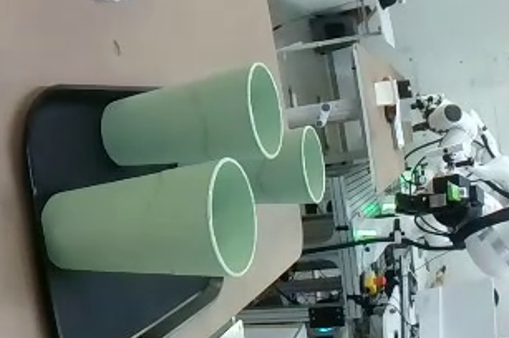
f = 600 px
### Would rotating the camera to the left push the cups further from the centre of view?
no

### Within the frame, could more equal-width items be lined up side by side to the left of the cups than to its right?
no

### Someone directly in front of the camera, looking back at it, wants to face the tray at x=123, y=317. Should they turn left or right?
right

